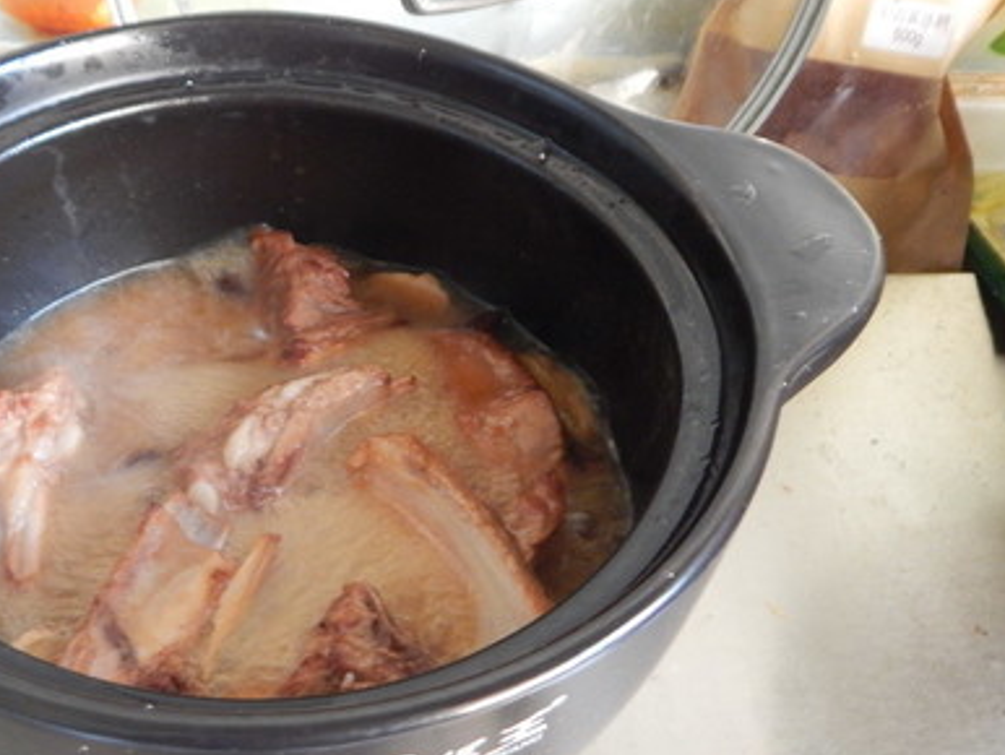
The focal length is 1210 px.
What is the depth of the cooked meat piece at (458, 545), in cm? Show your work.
Opposite edges: (376, 437), (520, 628)
True size ≈ 5.4 cm
Size in the image = sqrt((520 - 376)^2 + (628 - 437)^2) = 239 px
Distance = focal length * true size / size in the image = 1210 * 5.4 / 239 = 27.3 cm
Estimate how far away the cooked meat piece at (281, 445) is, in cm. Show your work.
Opposite edges: (208, 516), (368, 365)
True size ≈ 5.4 cm
Size in the image = sqrt((368 - 208)^2 + (516 - 365)^2) = 220 px
Distance = focal length * true size / size in the image = 1210 * 5.4 / 220 = 29.7 cm
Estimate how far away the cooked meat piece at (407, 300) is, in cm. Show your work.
Opposite edges: (359, 290), (454, 303)
True size ≈ 2.6 cm
Size in the image = sqrt((454 - 359)^2 + (303 - 290)^2) = 96 px
Distance = focal length * true size / size in the image = 1210 * 2.6 / 96 = 32.8 cm
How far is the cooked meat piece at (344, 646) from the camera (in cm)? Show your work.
Opposite edges: (293, 669), (423, 669)
True size ≈ 2.7 cm
Size in the image = 423 - 293 = 130 px
Distance = focal length * true size / size in the image = 1210 * 2.7 / 130 = 25.1 cm
